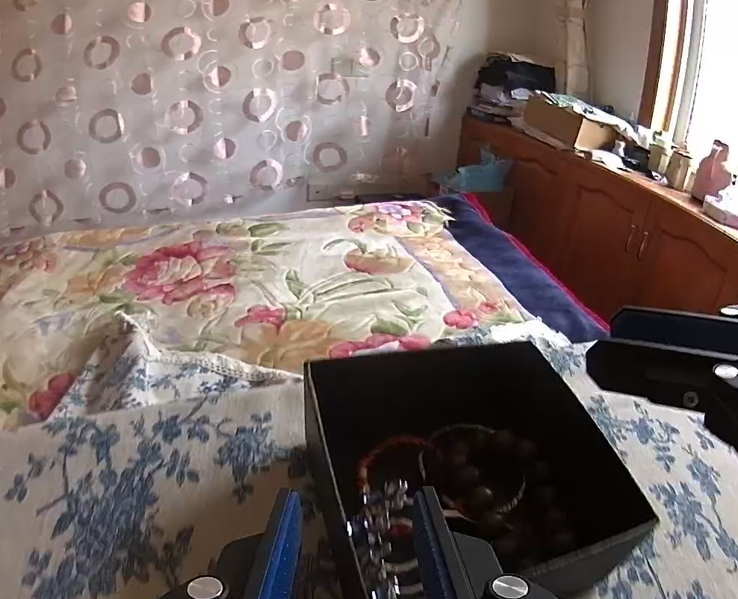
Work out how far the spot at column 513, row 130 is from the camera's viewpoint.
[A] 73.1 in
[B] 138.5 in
A
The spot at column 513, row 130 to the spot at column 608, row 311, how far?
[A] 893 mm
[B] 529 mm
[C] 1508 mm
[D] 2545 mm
A
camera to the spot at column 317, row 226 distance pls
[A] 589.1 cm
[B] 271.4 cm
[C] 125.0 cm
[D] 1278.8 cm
C
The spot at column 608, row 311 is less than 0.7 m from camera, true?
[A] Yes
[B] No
B
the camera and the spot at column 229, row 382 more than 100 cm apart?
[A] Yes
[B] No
B
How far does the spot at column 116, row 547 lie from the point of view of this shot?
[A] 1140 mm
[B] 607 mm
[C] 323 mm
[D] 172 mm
D
